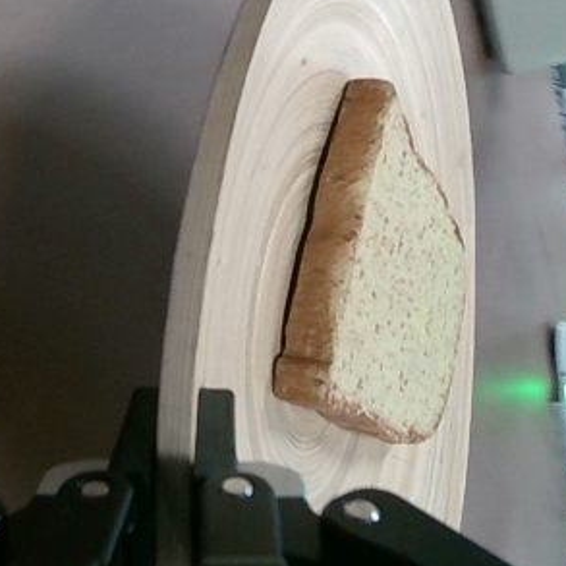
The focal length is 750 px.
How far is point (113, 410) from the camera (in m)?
0.285
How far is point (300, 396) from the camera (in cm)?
21.3
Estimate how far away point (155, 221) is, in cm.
32.7
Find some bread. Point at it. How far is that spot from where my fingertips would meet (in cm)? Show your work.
Where the fingertips would meet: at (181, 461), depth ~ 16.4 cm
Bread: at (379, 290), depth ~ 23.8 cm
Forward = object depth - fingertip depth = 23.8 - 16.4 = 7.4 cm
Right of the fingertips ~ 5.8 cm
Down from the fingertips ~ -2.6 cm
Distance = sqrt(forward**2 + right**2 + down**2) = sqrt(7.4**2 + 5.8**2 + (-2.6)**2) = 9.8 cm
